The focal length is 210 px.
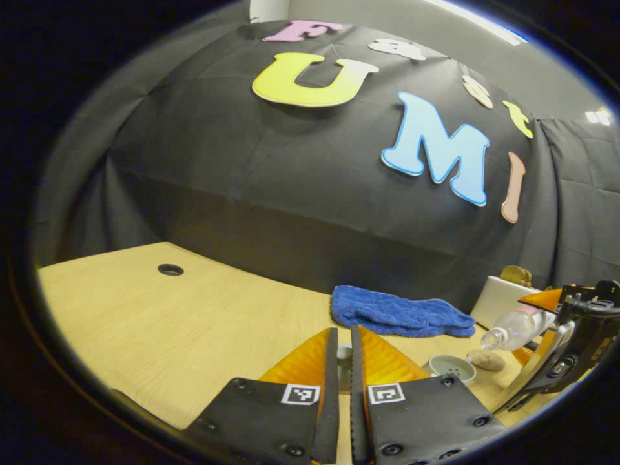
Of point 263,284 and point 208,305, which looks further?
point 263,284

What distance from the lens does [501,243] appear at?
1.511 feet

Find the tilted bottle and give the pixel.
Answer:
(513, 329)

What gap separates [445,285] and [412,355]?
0.327 m

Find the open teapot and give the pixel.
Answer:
[451, 368]

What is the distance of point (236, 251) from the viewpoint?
494mm

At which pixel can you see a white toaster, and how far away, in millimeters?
(500,297), 359 millimeters

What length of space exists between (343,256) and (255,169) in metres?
0.322

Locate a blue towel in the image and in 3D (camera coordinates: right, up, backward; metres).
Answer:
(400, 313), at (0.177, -0.188, -0.358)

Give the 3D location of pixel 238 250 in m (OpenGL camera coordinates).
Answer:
(-0.180, -0.050, -0.493)

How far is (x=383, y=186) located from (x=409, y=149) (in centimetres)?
14.9

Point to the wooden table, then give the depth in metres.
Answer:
(186, 323), 0.210 metres

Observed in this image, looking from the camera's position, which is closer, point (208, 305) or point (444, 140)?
point (208, 305)

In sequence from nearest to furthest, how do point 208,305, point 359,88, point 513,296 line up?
1. point 208,305
2. point 513,296
3. point 359,88

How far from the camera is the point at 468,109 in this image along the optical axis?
453 millimetres

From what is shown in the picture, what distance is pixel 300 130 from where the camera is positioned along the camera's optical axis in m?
0.468

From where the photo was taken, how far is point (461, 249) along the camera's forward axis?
47.1cm

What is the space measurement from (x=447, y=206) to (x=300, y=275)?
17.60 inches

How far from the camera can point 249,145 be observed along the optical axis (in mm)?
470

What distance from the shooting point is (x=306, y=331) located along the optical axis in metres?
0.286

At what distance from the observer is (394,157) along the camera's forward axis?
46.8 cm

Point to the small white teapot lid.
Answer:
(343,354)

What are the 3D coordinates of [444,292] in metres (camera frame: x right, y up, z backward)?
(0.381, -0.198, -0.480)
